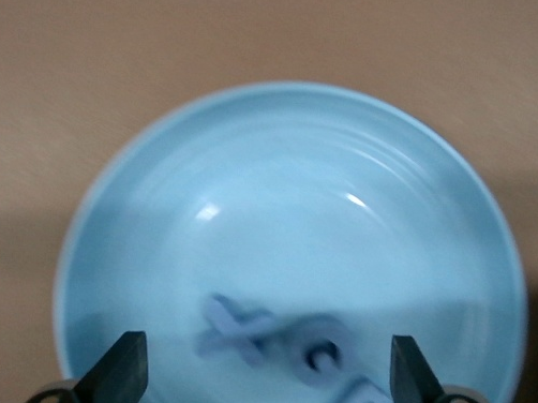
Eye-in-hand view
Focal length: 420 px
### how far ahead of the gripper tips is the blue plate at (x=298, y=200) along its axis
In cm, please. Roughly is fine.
3 cm.

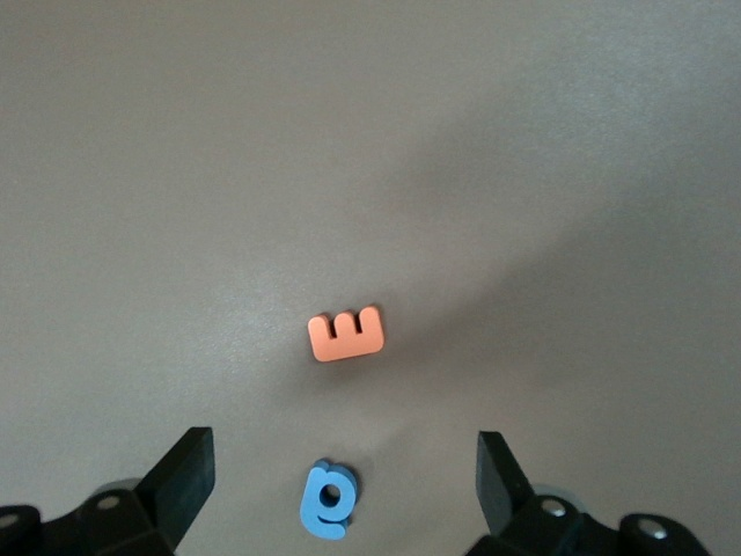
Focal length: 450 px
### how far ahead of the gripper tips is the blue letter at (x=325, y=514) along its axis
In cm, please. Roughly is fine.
4 cm.

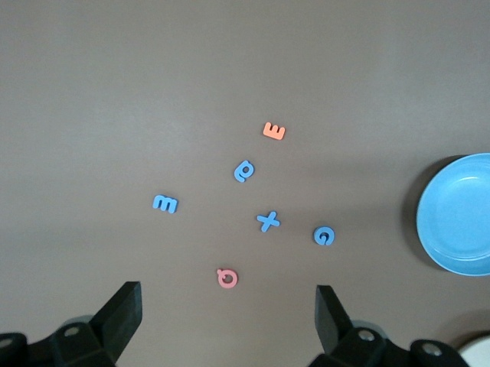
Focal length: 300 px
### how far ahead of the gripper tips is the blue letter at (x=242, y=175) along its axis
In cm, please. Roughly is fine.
32 cm.

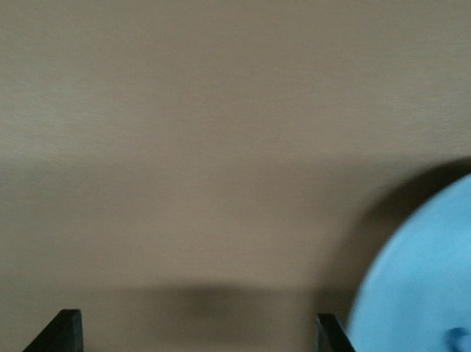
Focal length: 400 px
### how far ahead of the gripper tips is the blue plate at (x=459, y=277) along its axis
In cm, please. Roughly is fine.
3 cm.

